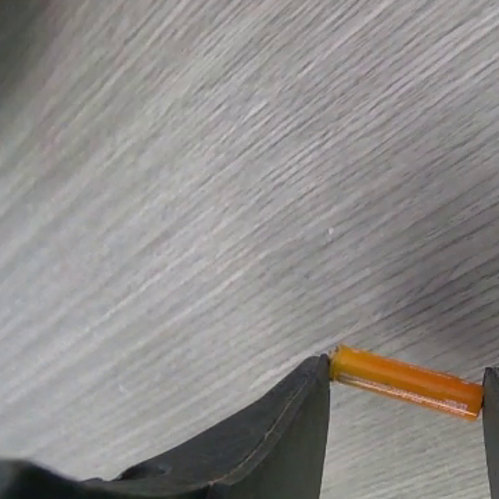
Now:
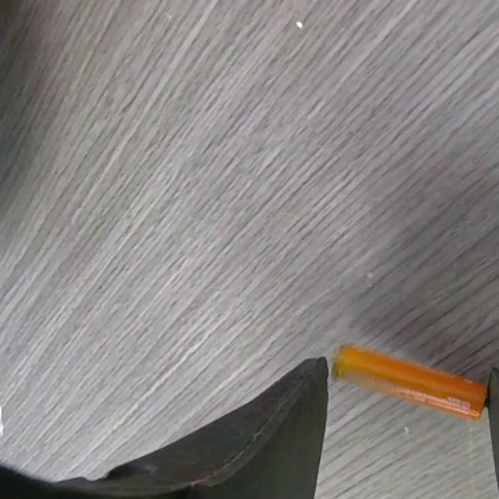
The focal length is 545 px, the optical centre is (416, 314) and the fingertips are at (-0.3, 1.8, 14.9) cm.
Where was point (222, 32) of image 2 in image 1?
out of view
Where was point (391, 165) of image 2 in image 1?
[366, 132]
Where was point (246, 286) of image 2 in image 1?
[214, 226]
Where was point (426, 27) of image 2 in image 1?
[415, 11]
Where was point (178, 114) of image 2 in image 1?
[176, 54]
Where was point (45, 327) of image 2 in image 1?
[9, 241]
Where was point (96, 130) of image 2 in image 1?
[94, 57]
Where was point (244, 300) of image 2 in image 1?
[211, 238]
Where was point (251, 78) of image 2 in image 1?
[250, 32]
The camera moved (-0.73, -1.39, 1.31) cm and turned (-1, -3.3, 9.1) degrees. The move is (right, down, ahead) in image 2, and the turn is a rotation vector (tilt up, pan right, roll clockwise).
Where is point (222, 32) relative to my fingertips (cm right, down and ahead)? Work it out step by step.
In image 1: out of view, so can't triangulate
Depth: about 15.4 cm
Right of the camera: about -5.6 cm
Down from the camera: about -8.1 cm
From the fingertips = (right, down, depth) - fingertips = (-5.6, -8.1, 15.4) - (-0.3, 1.8, 14.9) = (-5.3, -9.9, 0.5) cm
Would closing now pinch that exact spot? no
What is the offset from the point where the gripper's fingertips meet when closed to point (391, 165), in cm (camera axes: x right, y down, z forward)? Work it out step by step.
In image 1: (366, 132)
Lens distortion: small
With the camera's turn undone = (366, 132) rotated by (1, 3.3, -9.1) degrees = (368, 130)
Disparity in y = 130 - 165 = -35 px
Pixels from centre = 130 - 314 = -184 px
Depth = (focal length * move down - pixels from centre * move ahead) / disparity = (545 * (-1.39) - (-184) * 1.31) / (-35) = (-757.55 - (-241.04)) / (-35) = -516.51 / (-35) = 14.8 cm
Right of the camera = (x - centre x) * depth / focal length = (391 - 416) * 14.8 / 545 = -0.7 cm
Down from the camera = (y - centre y) * depth / focal length = (165 - 314) * 14.8 / 545 = -4.0 cm
From the fingertips = (right, down, depth) - fingertips = (-0.7, -4.0, 14.8) - (-0.3, 1.8, 14.9) = (-0.4, -5.8, -0.1) cm
Would closing now pinch that exact spot? no
